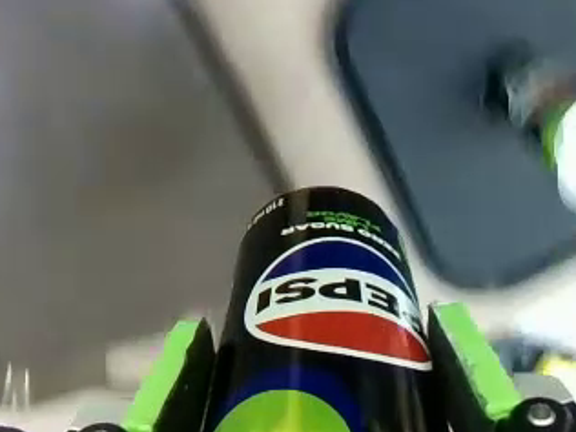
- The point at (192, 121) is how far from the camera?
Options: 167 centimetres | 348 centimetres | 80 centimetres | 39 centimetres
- 39 centimetres
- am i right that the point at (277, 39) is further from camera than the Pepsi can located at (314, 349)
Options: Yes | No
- Yes
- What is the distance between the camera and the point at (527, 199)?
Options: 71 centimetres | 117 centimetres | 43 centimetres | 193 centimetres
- 43 centimetres
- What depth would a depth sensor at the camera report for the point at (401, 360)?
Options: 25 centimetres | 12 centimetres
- 12 centimetres
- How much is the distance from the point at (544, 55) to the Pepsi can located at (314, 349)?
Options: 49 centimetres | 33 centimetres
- 33 centimetres
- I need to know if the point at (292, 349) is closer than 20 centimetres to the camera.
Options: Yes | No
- Yes
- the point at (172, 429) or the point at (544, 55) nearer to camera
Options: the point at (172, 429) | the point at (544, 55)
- the point at (172, 429)
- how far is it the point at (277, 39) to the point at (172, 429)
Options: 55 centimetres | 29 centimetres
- 29 centimetres
